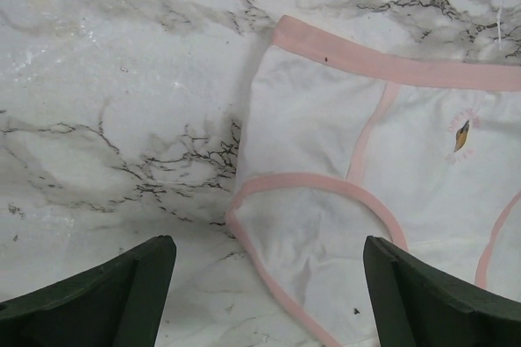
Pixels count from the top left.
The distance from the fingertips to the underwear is 5.6 inches.
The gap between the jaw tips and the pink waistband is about 4.6 inches.
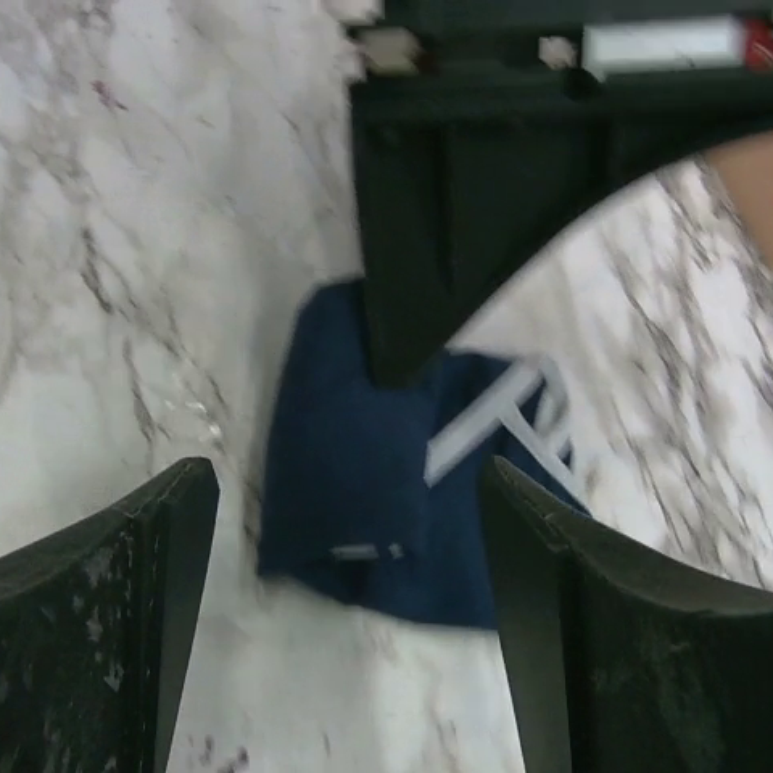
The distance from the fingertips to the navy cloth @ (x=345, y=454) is 1.1 inches.
